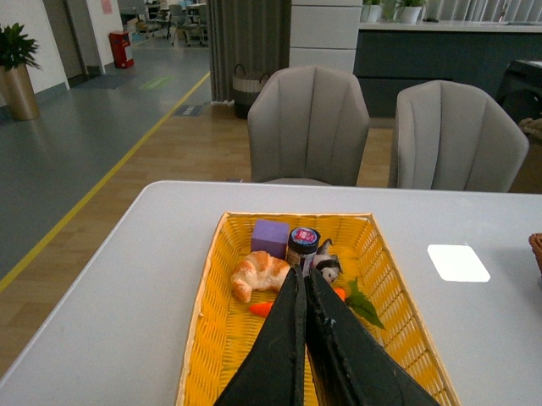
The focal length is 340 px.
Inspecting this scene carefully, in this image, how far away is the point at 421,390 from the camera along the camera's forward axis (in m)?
0.06

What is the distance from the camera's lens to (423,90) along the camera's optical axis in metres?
1.11

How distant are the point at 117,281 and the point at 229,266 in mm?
192

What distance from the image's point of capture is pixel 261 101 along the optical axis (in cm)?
122.2

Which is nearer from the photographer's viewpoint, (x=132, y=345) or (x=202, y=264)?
(x=132, y=345)

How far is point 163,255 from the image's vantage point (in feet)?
2.02

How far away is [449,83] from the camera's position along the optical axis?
113.3 cm

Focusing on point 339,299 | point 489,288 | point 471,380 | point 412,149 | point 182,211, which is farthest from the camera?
point 412,149

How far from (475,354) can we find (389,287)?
0.14 meters

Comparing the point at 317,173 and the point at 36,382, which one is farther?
the point at 317,173

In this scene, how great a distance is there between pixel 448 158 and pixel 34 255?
1.94m

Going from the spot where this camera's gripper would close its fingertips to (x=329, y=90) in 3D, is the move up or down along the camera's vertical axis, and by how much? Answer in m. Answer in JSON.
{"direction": "up", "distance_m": 0.437}

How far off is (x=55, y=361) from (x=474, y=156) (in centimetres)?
126.6

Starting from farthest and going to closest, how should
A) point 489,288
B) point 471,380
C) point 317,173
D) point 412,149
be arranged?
1. point 317,173
2. point 412,149
3. point 489,288
4. point 471,380

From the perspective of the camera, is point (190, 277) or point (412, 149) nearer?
point (190, 277)

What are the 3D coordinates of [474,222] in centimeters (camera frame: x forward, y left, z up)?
(72.6, -44.2, -3.3)

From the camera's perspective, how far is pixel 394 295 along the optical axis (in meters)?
0.47

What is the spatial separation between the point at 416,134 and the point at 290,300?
44.61 inches

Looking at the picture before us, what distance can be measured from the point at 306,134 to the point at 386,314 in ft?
3.10

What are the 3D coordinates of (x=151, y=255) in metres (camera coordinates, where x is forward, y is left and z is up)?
(0.618, 0.219, -0.088)

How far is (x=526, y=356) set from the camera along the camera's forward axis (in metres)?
0.45

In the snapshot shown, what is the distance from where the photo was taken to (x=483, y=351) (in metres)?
0.45

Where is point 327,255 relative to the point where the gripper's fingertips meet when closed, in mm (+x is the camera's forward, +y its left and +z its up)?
(449, -83, -59)

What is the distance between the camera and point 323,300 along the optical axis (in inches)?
3.21

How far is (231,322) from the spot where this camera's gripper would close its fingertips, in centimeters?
40.1

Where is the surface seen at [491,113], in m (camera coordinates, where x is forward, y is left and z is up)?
(1.093, -0.722, 0.305)

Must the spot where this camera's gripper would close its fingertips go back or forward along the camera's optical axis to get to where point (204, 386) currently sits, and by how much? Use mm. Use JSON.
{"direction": "forward", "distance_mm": 263}
